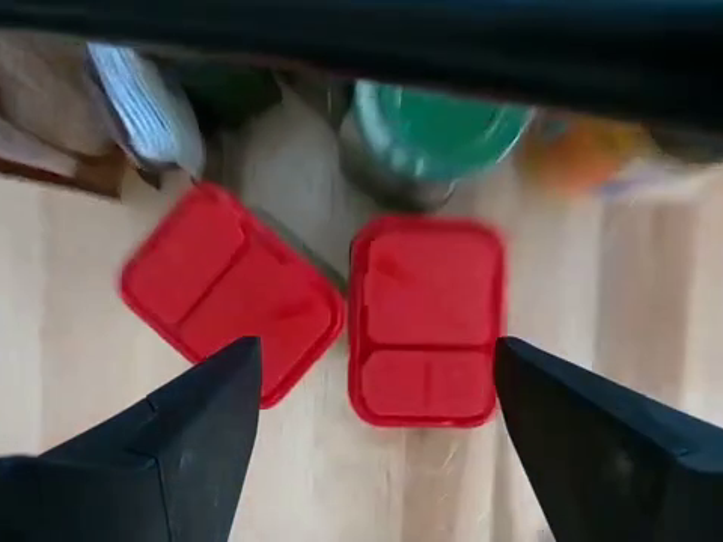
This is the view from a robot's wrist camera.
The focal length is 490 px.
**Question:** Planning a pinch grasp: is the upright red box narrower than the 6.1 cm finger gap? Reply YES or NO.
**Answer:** YES

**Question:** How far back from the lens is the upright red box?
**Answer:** Somewhere near 15 cm.

